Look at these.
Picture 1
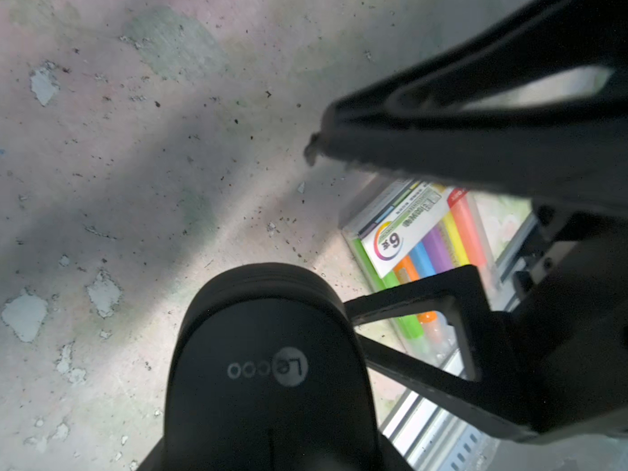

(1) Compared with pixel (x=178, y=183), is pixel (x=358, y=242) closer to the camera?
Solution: No.
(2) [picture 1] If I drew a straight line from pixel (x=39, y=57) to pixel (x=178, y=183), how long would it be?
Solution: Around 74 millimeters.
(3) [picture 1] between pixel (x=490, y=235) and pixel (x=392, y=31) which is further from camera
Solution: I'd go with pixel (x=490, y=235).
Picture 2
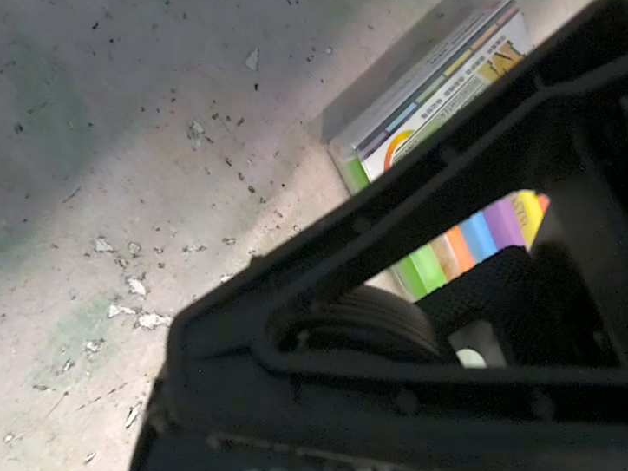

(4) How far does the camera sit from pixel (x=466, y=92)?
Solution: 229 millimeters from the camera.
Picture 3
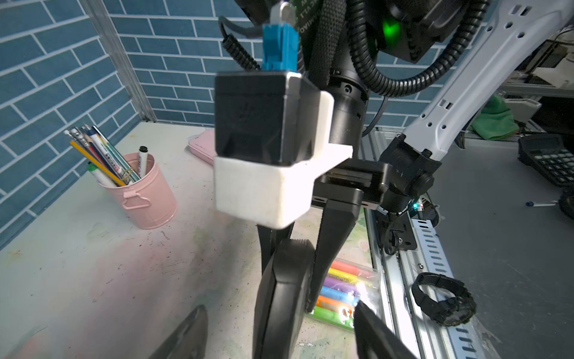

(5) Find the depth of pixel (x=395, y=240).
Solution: I'd say 374 millimeters.
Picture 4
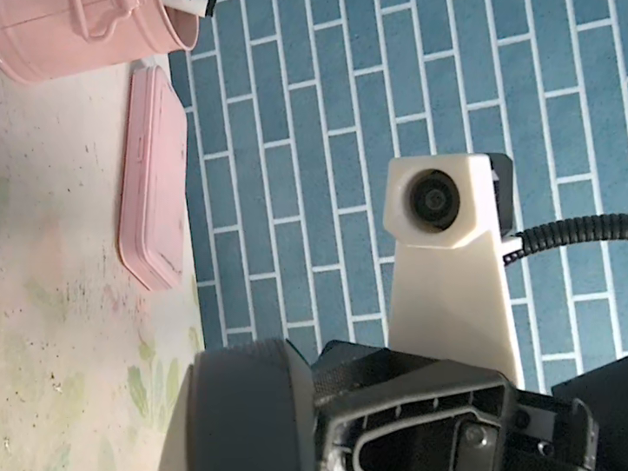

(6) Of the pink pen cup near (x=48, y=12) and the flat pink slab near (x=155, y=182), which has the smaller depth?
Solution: the pink pen cup
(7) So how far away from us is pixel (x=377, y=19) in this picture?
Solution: I'd estimate 700 millimeters.
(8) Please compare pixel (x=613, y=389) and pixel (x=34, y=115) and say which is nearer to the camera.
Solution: Pixel (x=613, y=389) is closest.
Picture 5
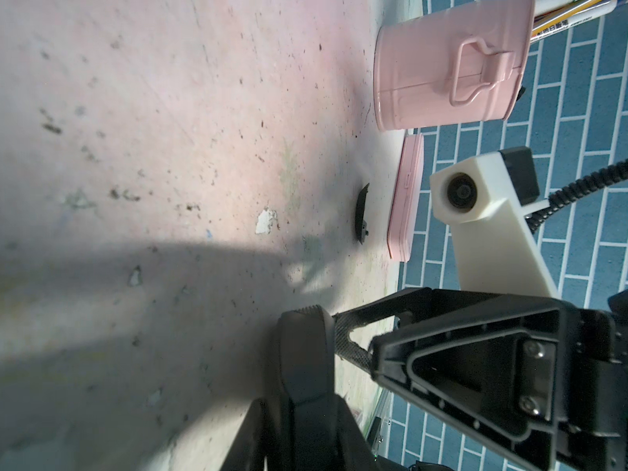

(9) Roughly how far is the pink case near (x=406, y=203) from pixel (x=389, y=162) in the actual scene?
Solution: It's about 71 millimeters.
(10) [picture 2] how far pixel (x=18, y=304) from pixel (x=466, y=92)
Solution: Around 171 millimeters, point to point.
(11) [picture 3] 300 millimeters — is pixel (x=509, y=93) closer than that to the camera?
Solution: No.
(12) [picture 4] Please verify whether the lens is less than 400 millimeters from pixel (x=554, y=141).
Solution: No.
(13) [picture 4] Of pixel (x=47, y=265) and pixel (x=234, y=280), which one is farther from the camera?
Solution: That would be pixel (x=234, y=280).
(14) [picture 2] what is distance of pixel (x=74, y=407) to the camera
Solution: 181 millimeters from the camera.
